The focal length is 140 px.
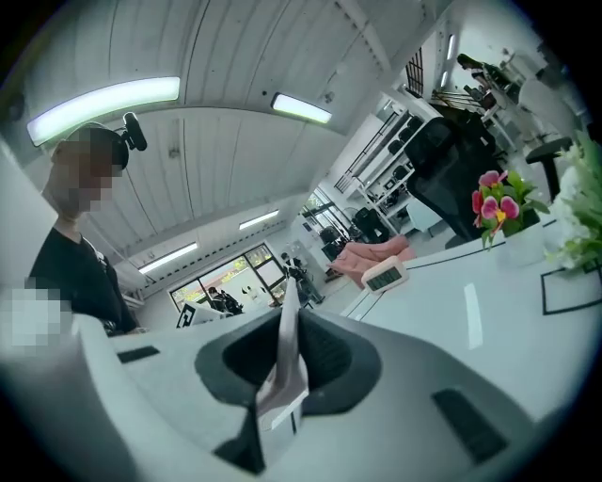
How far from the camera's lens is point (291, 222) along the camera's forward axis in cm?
506.9

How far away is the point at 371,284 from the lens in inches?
16.46

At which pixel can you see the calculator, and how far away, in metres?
(384, 276), 0.383 metres

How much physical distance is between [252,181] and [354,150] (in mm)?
3111

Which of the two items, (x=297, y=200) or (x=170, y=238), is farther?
(x=297, y=200)

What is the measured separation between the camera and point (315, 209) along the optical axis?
14.644 feet

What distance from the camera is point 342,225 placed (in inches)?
163.32

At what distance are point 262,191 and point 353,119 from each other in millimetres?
2761

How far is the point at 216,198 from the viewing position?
2370 mm

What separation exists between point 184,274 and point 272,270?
104.23 inches

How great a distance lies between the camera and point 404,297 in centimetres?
29.5

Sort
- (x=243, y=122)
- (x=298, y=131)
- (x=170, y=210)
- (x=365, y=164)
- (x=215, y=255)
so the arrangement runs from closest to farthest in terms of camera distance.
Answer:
1. (x=243, y=122)
2. (x=170, y=210)
3. (x=298, y=131)
4. (x=365, y=164)
5. (x=215, y=255)

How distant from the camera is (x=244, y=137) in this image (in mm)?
1702

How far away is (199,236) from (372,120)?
17.707 ft

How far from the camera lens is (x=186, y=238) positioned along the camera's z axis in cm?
252.8

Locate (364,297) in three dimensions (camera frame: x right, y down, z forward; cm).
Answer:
(25.4, 20.4, 46.5)

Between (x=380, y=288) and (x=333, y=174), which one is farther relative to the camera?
(x=333, y=174)

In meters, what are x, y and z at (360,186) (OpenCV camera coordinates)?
(1.509, -1.232, 2.955)
